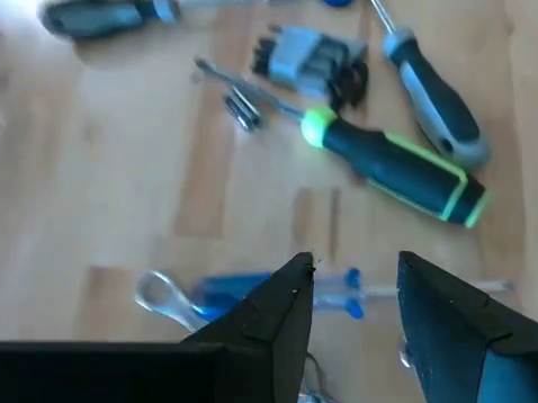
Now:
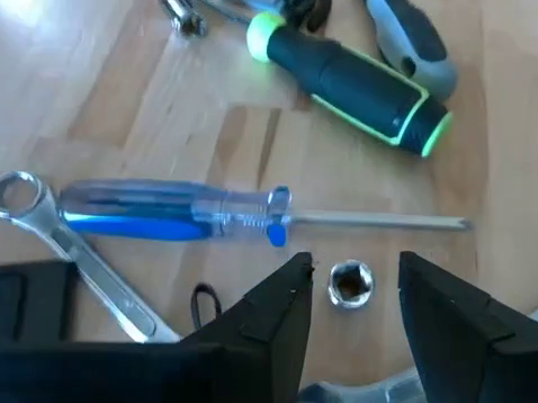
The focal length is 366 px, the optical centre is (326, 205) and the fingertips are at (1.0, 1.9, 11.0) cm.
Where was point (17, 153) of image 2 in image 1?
[142, 252]
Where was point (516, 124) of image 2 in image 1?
out of view
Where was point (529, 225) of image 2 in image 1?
out of view
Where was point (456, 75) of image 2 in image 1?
[489, 150]
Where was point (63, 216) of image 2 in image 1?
[195, 309]
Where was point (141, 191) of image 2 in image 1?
[247, 285]
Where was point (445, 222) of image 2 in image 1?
[491, 285]
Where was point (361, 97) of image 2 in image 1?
[410, 185]
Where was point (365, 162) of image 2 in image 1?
[417, 231]
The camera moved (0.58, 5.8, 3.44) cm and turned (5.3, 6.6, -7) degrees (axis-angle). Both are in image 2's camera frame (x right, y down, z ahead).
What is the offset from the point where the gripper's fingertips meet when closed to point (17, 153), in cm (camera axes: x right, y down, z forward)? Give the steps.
Match in image 1: (142, 252)
Lens distortion: small
Corrected for the turn = (142, 252) rotated by (-5.3, -6.6, 7) degrees = (76, 264)
Shift in y = 264 - 153 = 111 px
Pixels from centre = 264 - 205 = 59 px
Depth = (focal length × move down - pixels from centre × move ahead) / shift = (366 × 5.8 - 59 × 3.44) / 111 = (2122.8 - 202.96) / 111 = 1919.84 / 111 = 17.3 cm
Right of the camera ≈ -14.8 cm
Down from the camera ≈ -2.5 cm
Offset = (right, down, depth) - fingertips = (-14.8, -2.5, 17.3) - (1.0, 1.9, 11.0) = (-15.8, -4.4, 6.3) cm
Would closing now pinch that exact spot? no
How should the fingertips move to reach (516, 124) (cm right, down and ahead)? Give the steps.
Match in image 1: out of view, so can't triangulate
Depth ≈ 18.6 cm
Right of the camera = (x - centre x) × depth / focal length = (516 - 326) × 18.6 / 366 = 9.7 cm
Down from the camera = (y - centre y) × depth / focal length = (124 - 205) × 18.6 / 366 = -4.1 cm
Offset = (right, down, depth) - fingertips = (9.7, -4.1, 18.6) - (1.0, 1.9, 11.0) = (8.7, -6.0, 7.6) cm
Would closing now pinch that exact spot? no
